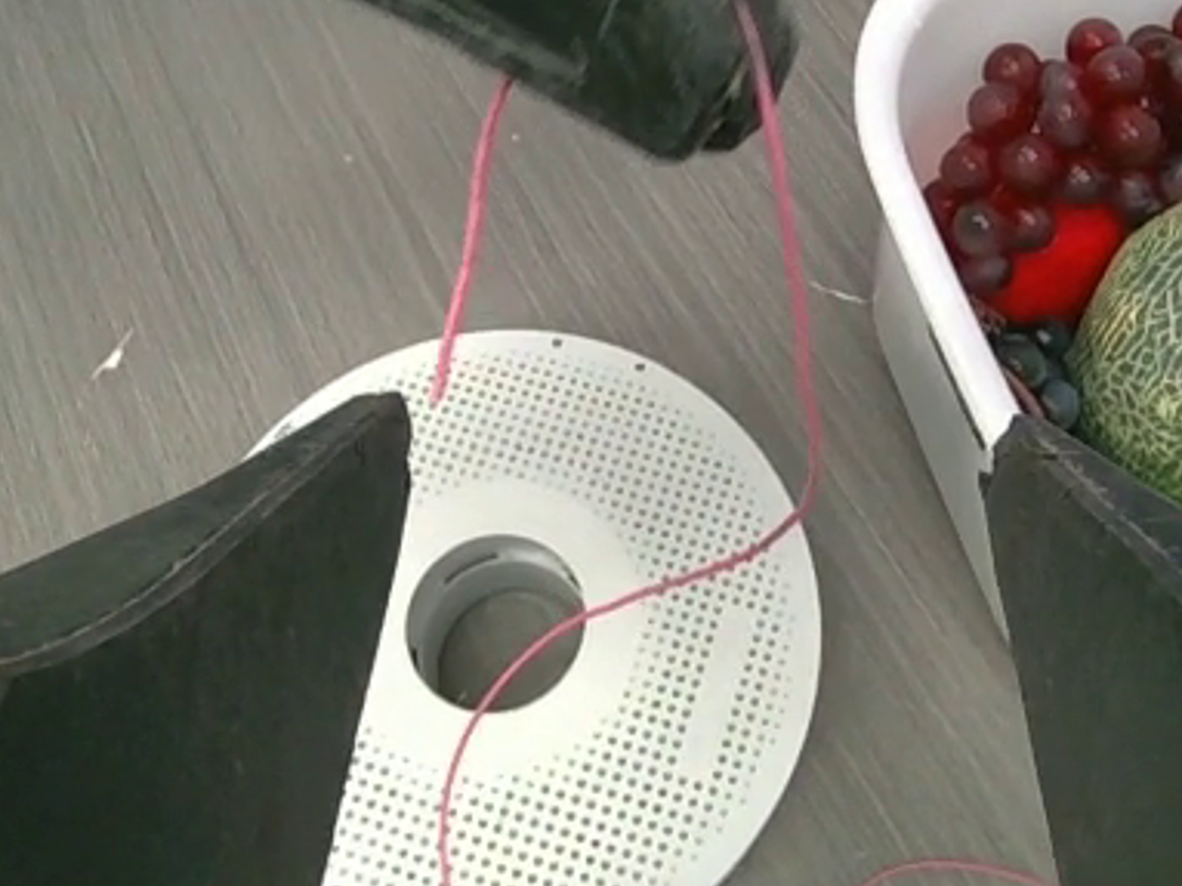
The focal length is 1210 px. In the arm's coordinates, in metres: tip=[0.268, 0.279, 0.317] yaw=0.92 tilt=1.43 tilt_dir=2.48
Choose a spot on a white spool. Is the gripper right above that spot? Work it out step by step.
White spool: pixel (652, 788)
Where the gripper would land: (666, 779)
Offset right in the picture ~ -0.003 m
Offset up in the picture ~ -0.002 m
Picture right, in the arm's axes = (cos(yaw), sin(yaw)) = (cos(0.92), sin(0.92)) = (0.606, 0.796)
Picture up, in the arm's axes = (-sin(yaw), cos(yaw)) = (-0.796, 0.606)
Move = offset right * picture right + offset up * picture up = -0.003 * (0.606, 0.796) + (-0.002) * (-0.796, 0.606) = (0.000, -0.004) m
Goal = tip + move = (0.268, 0.279) + (0.000, -0.004) = (0.268, 0.275) m
Distance to move = sqrt(0.000**2 + (-0.004)**2) = 0.004 m
Lined up (within 0.02 m)? 0.004 < 0.02, so yes
